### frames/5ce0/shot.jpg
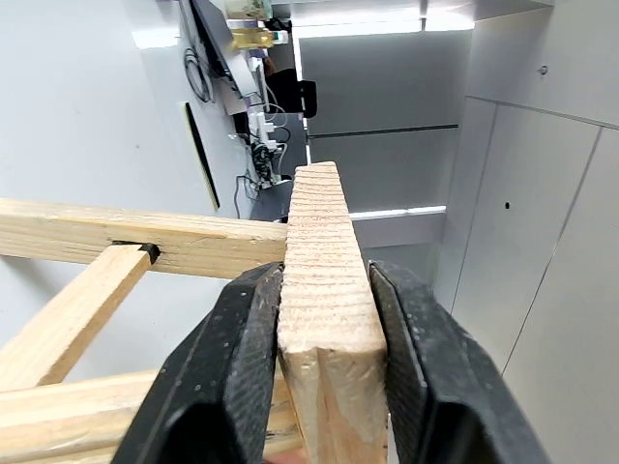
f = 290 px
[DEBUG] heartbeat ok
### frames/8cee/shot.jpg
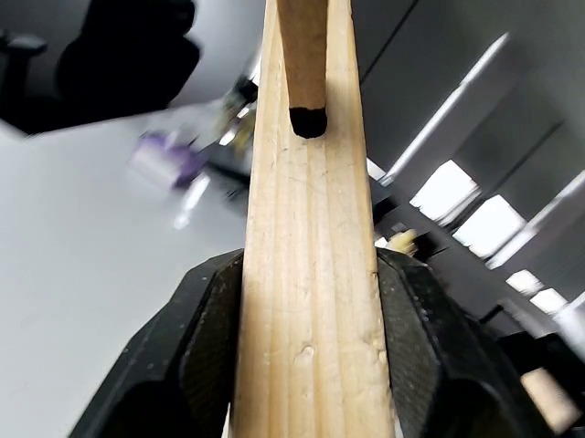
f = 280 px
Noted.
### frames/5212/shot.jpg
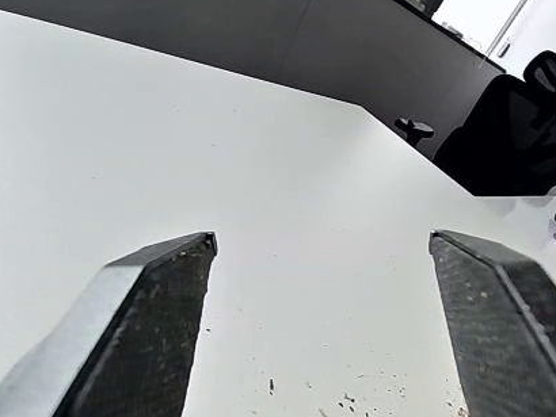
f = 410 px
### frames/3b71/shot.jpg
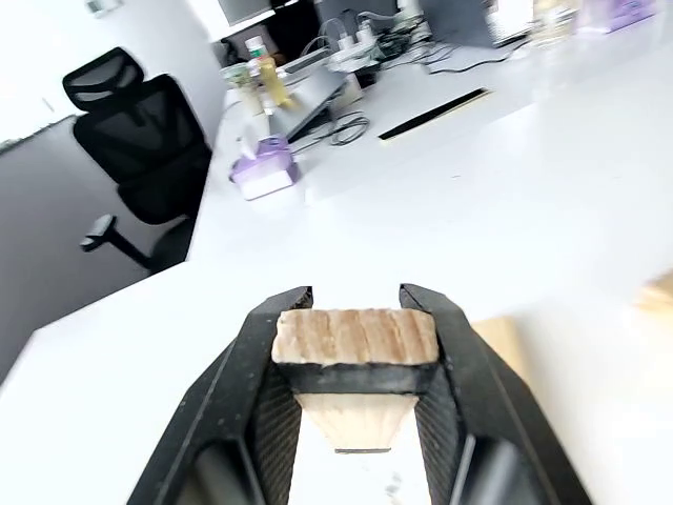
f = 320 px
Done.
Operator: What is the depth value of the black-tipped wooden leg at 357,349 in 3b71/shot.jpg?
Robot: 2.5in
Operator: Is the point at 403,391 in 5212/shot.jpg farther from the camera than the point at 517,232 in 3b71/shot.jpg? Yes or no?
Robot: no
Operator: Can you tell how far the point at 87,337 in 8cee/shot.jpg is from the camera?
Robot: 10.1in
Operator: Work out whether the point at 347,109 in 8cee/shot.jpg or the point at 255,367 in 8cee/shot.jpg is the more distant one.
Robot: the point at 347,109 in 8cee/shot.jpg
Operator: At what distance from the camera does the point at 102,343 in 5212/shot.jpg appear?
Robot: 2.4in
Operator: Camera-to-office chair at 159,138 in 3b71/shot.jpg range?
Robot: 55.3in
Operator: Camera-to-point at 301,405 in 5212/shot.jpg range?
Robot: 7.3in
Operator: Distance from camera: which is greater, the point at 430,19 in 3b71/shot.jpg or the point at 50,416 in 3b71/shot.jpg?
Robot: the point at 430,19 in 3b71/shot.jpg
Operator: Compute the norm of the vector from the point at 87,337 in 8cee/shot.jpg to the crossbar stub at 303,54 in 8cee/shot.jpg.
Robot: 12.0in
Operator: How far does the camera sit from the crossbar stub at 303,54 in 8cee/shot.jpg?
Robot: 3.0in
